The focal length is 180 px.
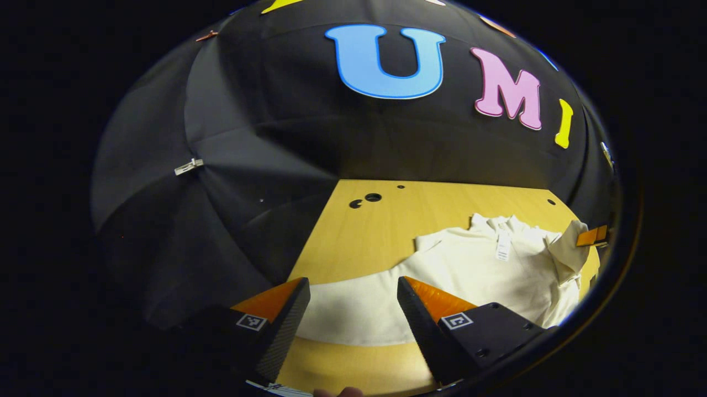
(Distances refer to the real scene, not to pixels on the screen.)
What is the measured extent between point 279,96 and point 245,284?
757 mm

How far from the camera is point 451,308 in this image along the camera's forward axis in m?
0.078

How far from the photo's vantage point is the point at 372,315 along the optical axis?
23.3 centimetres

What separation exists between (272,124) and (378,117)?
344mm

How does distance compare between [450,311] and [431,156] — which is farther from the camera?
[431,156]

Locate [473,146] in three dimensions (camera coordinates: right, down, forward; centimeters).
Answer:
(40.6, -21.2, 47.1)

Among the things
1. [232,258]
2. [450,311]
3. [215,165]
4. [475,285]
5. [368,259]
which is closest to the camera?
[450,311]

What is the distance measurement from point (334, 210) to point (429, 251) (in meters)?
0.303

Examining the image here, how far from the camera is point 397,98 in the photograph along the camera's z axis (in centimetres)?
39.0

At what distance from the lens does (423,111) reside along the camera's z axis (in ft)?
1.365

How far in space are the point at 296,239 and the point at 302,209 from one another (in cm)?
14.1

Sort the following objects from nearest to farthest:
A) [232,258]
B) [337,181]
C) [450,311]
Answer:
[450,311], [232,258], [337,181]

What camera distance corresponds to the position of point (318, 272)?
0.324m

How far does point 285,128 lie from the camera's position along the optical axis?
1.656ft

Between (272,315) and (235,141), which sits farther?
(235,141)

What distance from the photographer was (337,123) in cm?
48.8

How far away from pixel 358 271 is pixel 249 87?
66.9cm

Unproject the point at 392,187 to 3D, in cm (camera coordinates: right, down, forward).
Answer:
(14.7, -6.2, 63.3)

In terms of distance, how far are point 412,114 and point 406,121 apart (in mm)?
33

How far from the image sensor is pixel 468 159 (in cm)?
51.5

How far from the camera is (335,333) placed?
202mm

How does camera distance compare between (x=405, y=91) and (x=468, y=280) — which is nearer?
(x=468, y=280)

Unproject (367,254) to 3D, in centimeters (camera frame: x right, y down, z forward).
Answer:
(3.1, 12.8, 36.2)
